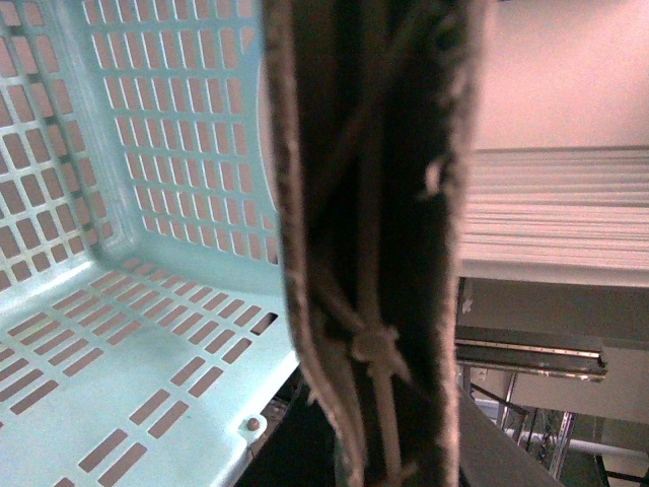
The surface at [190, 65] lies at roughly 262mm from the camera.
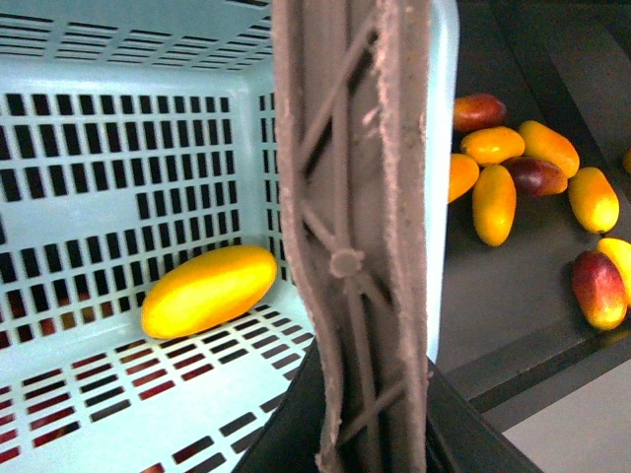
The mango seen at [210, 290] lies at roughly 303mm from the camera.
